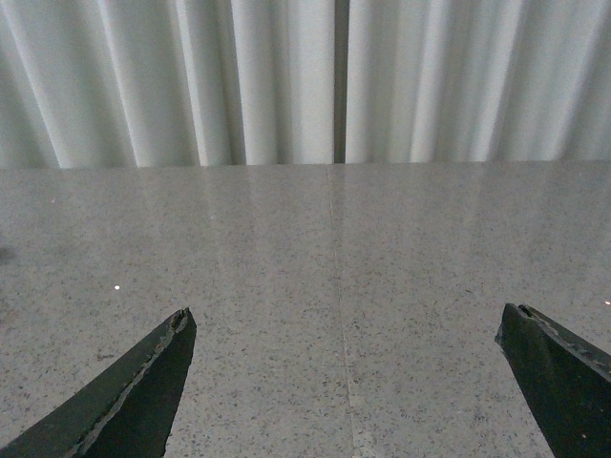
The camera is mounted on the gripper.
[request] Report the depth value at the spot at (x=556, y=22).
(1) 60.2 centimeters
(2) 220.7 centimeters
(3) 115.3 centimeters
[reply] (1)
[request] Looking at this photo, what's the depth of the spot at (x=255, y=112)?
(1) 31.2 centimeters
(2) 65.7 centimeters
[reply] (2)
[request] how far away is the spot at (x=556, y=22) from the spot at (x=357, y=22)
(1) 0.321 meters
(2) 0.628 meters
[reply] (1)
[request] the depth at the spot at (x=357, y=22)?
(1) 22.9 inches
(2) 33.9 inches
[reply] (1)
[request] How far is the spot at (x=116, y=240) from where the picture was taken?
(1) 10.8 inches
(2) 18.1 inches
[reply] (2)
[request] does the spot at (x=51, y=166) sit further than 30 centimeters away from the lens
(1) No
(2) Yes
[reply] (2)
